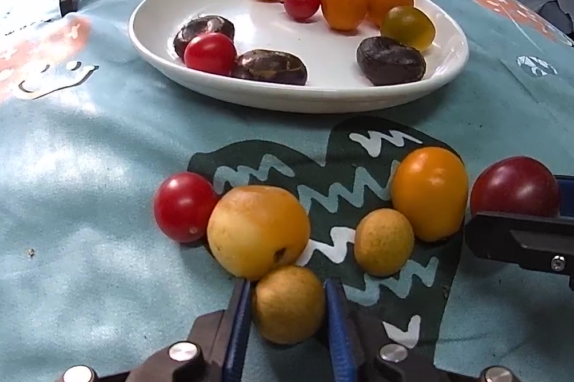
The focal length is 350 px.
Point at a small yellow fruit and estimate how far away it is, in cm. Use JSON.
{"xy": [383, 245], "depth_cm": 13.3}
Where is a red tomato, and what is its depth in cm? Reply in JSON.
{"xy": [186, 198], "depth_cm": 13.8}
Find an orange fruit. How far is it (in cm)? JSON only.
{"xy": [430, 178], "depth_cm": 13.8}
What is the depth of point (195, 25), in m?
0.214
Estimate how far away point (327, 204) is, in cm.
16.6
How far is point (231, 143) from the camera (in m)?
0.179
